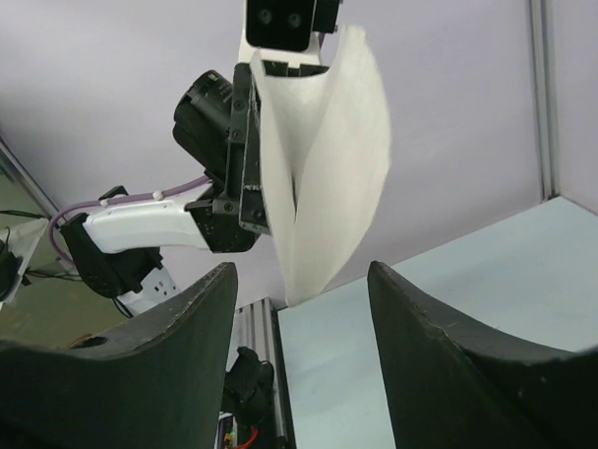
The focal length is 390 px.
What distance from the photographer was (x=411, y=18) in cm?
70.7

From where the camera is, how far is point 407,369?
0.297 ft

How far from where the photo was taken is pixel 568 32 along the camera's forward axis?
685 millimetres

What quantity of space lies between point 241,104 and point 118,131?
0.583 meters

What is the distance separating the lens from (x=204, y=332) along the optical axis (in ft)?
0.313

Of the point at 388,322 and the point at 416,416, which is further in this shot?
the point at 388,322

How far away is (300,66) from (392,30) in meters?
0.574

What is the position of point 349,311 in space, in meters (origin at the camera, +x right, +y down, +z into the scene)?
(0.108, 0.185, 0.818)

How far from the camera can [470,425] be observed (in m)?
0.060

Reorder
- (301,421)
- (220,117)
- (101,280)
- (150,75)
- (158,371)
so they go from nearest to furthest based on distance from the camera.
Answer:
(158,371)
(220,117)
(101,280)
(301,421)
(150,75)

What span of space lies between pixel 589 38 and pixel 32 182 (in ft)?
3.423

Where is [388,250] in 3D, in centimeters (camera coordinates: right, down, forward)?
(22.0, 6.4, 94.7)

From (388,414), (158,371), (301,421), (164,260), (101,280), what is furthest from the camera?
(164,260)

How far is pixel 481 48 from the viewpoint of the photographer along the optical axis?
2.449 ft

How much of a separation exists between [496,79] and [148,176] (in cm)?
73.7

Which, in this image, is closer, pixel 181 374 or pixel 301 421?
pixel 181 374

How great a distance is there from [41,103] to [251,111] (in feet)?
2.125

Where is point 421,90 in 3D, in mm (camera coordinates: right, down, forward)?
(248, -272, 772)

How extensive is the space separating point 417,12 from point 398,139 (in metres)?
0.240

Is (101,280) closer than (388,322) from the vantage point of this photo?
No

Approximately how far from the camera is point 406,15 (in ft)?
2.305

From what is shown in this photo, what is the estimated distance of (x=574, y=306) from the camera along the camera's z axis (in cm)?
63.0

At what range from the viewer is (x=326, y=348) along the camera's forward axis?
0.758m
